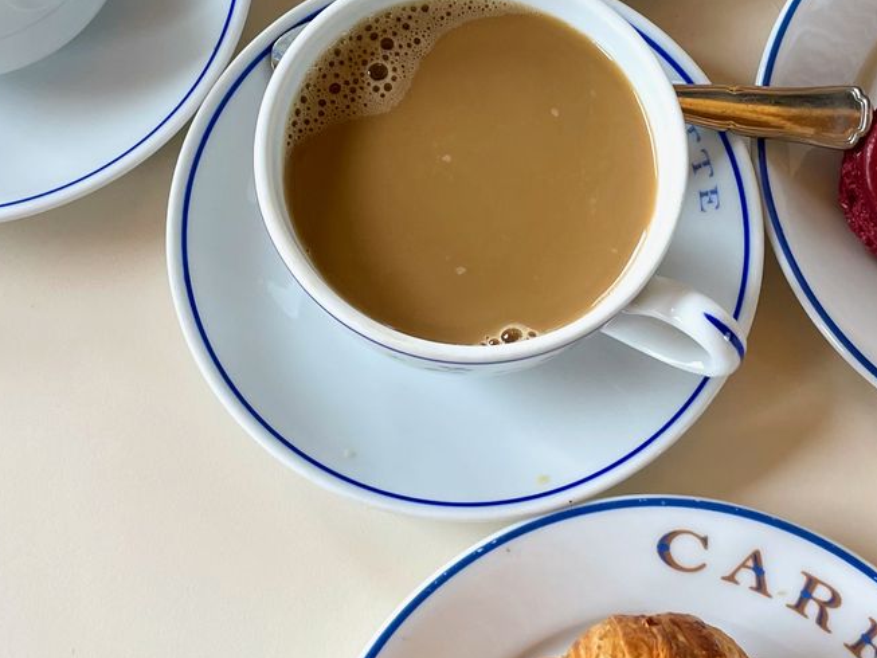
(1) Does the width of the teacup saucer at (x=412, y=404) exceed 0.3 metres? True or false?
Solution: false
(2) Does the width of the white coffee cup at (x=631, y=296) exceed 0.2 metres? True or false?
Solution: false
(3) What is the length of the silver spoon at (x=747, y=109) at its widest or tallest, whichever is longer?
Solution: I'd guess 0.152 metres.
